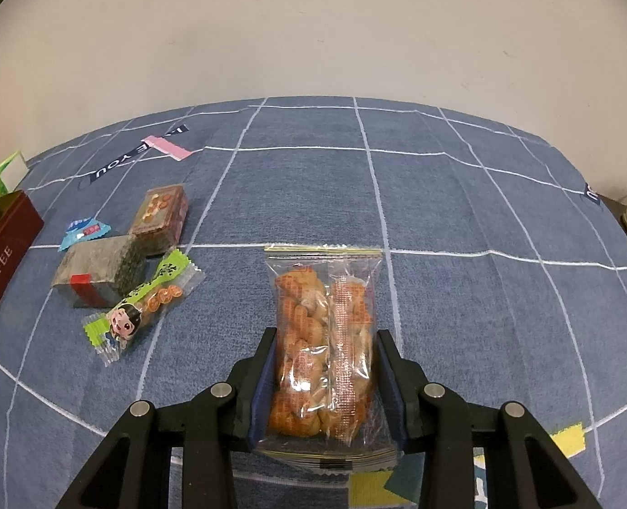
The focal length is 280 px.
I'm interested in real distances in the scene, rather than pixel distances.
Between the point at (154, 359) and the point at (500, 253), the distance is 220 mm.
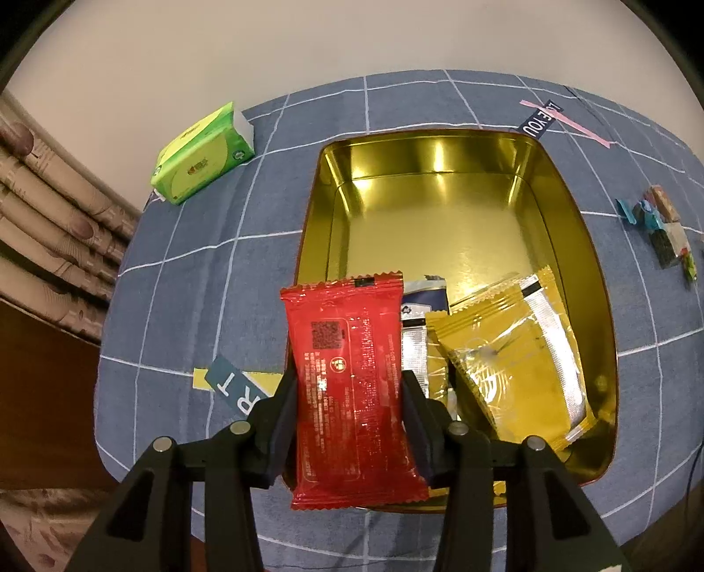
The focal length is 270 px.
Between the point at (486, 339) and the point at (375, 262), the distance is 98 mm.
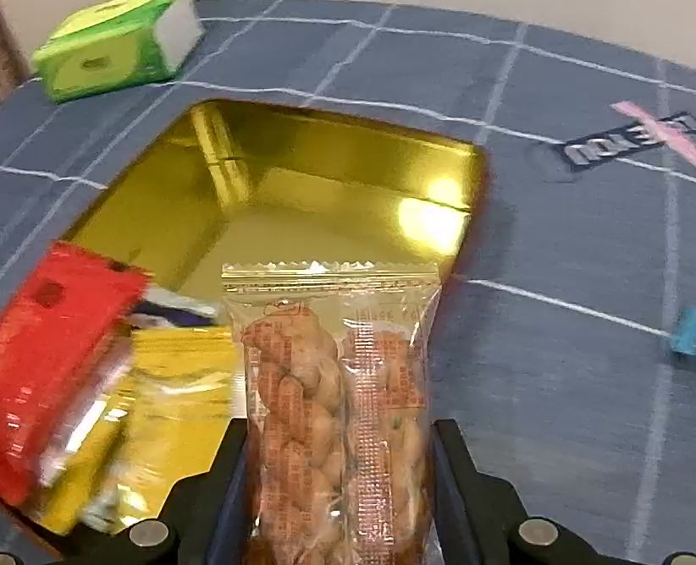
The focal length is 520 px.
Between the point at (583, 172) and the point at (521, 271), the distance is 91 mm.
